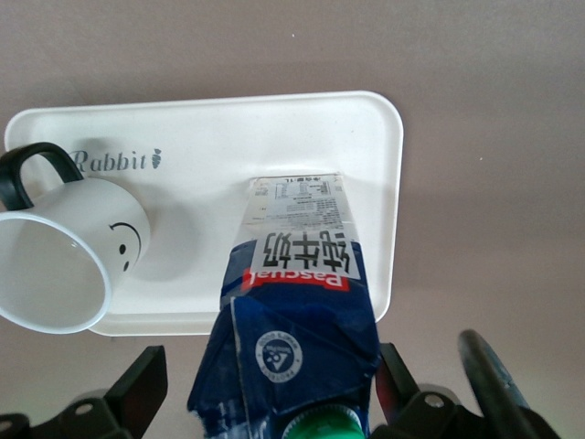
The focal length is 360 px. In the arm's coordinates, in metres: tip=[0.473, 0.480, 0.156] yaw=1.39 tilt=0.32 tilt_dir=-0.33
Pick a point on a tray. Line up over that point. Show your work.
Tray: pixel (187, 157)
Going straight down, the gripper lands at: (289, 215)
Error right in the image ≈ -0.080 m
Error up in the image ≈ 0.052 m
Image right, in the arm's axes = (cos(yaw), sin(yaw)) = (cos(1.39), sin(1.39)) = (0.180, 0.984)
Image up, in the arm's axes = (-sin(yaw), cos(yaw)) = (-0.984, 0.180)
Move = error right · image right + error up · image up = -0.080 · (0.180, 0.984) + 0.052 · (-0.984, 0.180) = (-0.066, -0.069) m
Goal = tip + move = (0.473, 0.480) + (-0.066, -0.069) = (0.407, 0.411) m
Length of the move = √((-0.066)² + (-0.069)²) = 0.095 m
Already lined up (within 0.02 m)? 0.095 ≥ 0.02, so no
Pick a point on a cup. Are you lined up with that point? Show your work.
Cup: pixel (66, 283)
Going straight down, the gripper lands at: (289, 215)
Error right in the image ≈ -0.161 m
Error up in the image ≈ -0.025 m
Image right, in the arm's axes = (cos(yaw), sin(yaw)) = (cos(1.39), sin(1.39)) = (0.180, 0.984)
Image up, in the arm's axes = (-sin(yaw), cos(yaw)) = (-0.984, 0.180)
Move = error right · image right + error up · image up = -0.161 · (0.180, 0.984) + (-0.025) · (-0.984, 0.180) = (-0.004, -0.163) m
Goal = tip + move = (0.473, 0.480) + (-0.004, -0.163) = (0.469, 0.317) m
Length of the move = √((-0.004)² + (-0.163)²) = 0.163 m
Lined up (within 0.02 m)? 0.163 ≥ 0.02, so no
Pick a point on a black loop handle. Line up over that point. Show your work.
Black loop handle: pixel (15, 197)
Going straight down, the gripper lands at: (289, 215)
Error right in the image ≈ -0.167 m
Error up in the image ≈ 0.046 m
Image right, in the arm's axes = (cos(yaw), sin(yaw)) = (cos(1.39), sin(1.39)) = (0.180, 0.984)
Image up, in the arm's axes = (-sin(yaw), cos(yaw)) = (-0.984, 0.180)
Move = error right · image right + error up · image up = -0.167 · (0.180, 0.984) + 0.046 · (-0.984, 0.180) = (-0.075, -0.156) m
Goal = tip + move = (0.473, 0.480) + (-0.075, -0.156) = (0.398, 0.324) m
Length of the move = √((-0.075)² + (-0.156)²) = 0.173 m
Already lined up (within 0.02 m)? 0.173 ≥ 0.02, so no
